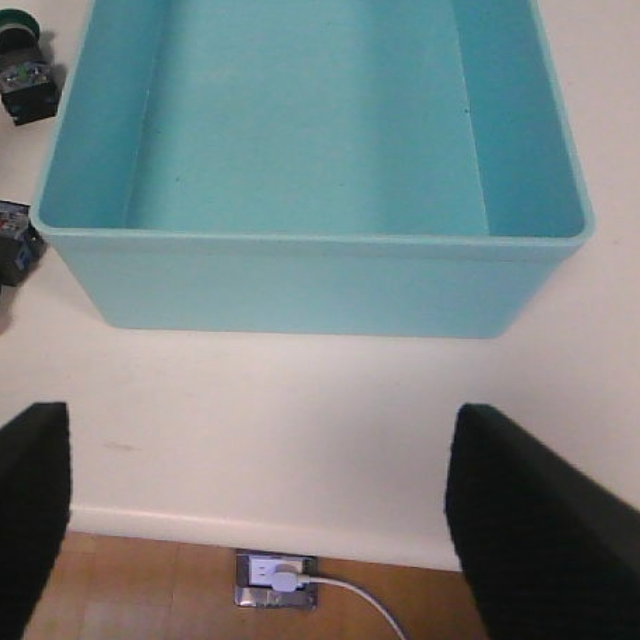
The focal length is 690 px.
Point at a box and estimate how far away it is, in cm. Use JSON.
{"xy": [300, 148], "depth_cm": 44.5}
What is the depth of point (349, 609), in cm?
99.7
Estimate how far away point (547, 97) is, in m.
0.331
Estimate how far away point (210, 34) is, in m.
0.503
